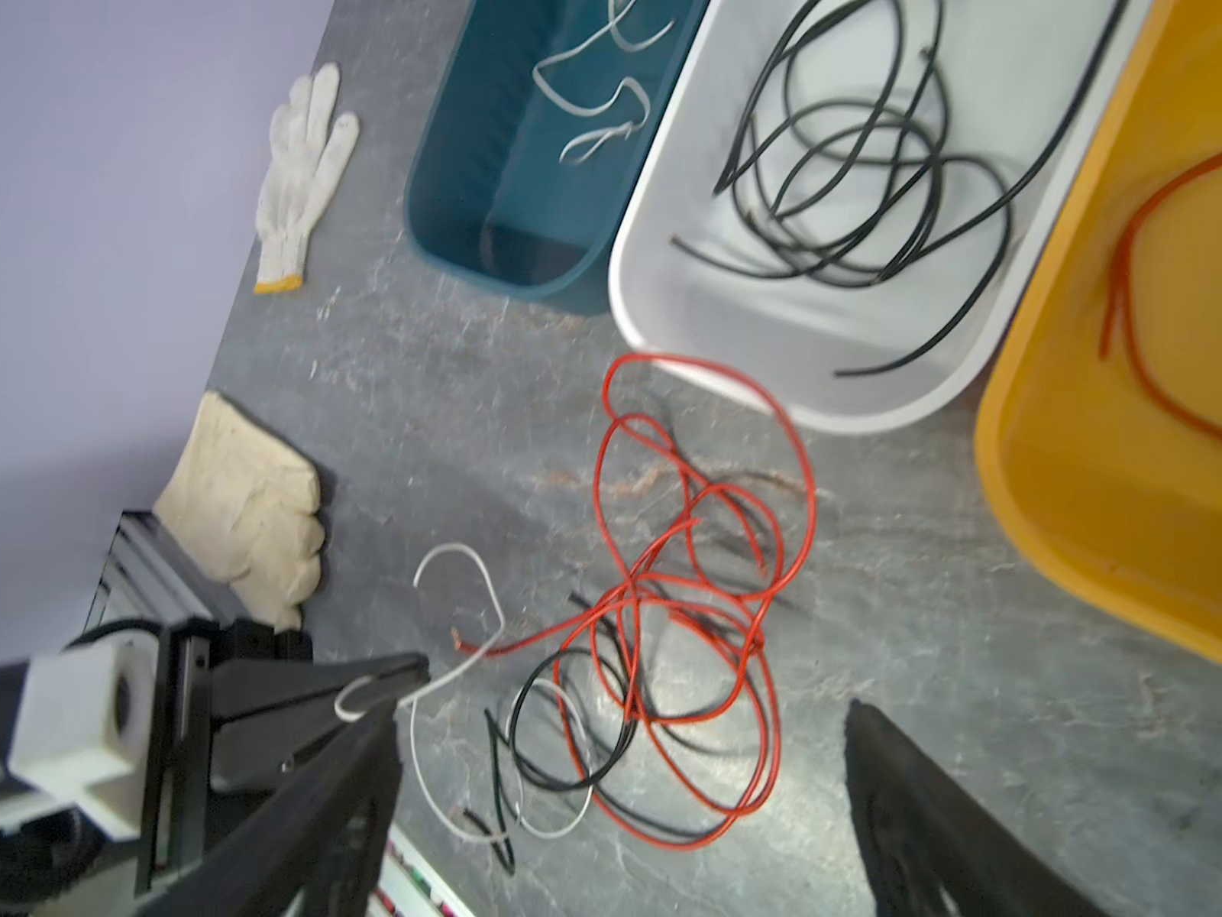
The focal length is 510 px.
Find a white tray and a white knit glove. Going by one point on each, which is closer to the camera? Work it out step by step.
White tray: at (787, 329), depth ~ 27.1 cm
White knit glove: at (308, 157), depth ~ 49.2 cm
Depths: 27.1 < 49.2
Closer to the camera: white tray
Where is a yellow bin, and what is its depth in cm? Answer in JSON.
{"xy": [1158, 520], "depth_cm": 19.8}
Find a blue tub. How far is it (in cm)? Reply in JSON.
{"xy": [512, 218], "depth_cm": 36.7}
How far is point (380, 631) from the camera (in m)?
0.38
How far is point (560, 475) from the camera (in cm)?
32.7
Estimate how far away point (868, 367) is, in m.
0.25
